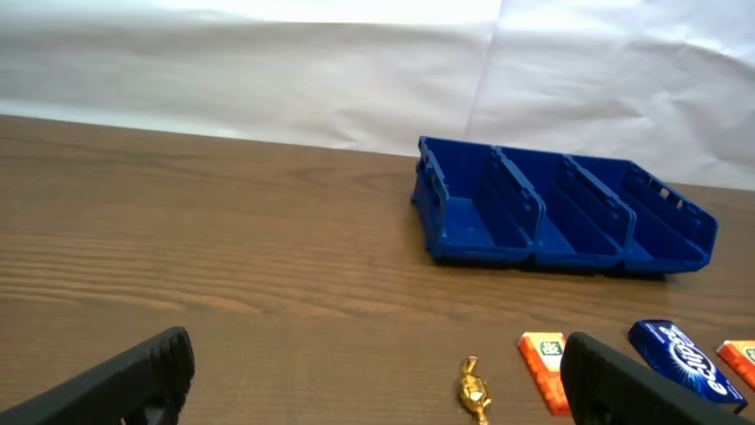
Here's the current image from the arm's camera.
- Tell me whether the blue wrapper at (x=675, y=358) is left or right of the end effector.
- Right, I think.
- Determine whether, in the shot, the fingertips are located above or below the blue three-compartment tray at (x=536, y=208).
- In the shot, the fingertips are below the blue three-compartment tray at (x=536, y=208).
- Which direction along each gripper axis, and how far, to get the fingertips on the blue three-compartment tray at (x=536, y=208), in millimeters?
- The gripper should go 144 millimeters right, 87 millimeters down and 272 millimeters forward.
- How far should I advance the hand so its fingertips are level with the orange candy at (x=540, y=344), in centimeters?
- Approximately 16.7 centimeters.
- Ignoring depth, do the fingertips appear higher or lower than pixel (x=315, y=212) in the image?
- The fingertips are lower in the image.
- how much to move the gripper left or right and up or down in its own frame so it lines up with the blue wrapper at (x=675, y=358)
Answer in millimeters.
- The sideways and vertical offset from the gripper's axis to the blue wrapper at (x=675, y=358) is 233 millimeters right and 162 millimeters down.
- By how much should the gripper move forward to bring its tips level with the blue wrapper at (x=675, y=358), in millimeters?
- Roughly 162 millimeters.
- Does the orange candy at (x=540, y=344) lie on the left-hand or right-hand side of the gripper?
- I'd say right.
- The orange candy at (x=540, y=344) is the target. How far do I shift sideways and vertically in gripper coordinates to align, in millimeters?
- The sideways and vertical offset from the gripper's axis to the orange candy at (x=540, y=344) is 129 millimeters right and 158 millimeters down.
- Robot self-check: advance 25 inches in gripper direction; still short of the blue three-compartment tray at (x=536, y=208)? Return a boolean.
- false
